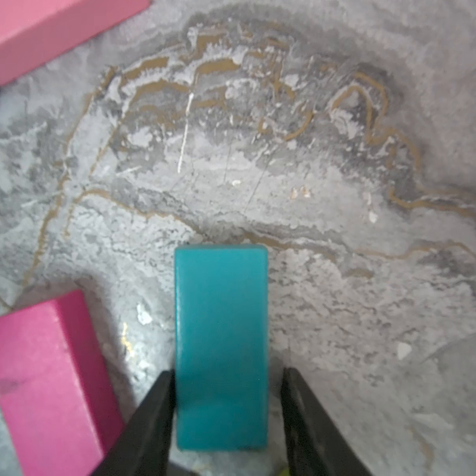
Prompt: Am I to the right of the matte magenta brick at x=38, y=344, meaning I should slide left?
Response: Yes

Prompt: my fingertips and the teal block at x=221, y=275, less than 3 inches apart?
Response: Yes

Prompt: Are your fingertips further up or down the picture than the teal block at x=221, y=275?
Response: Down

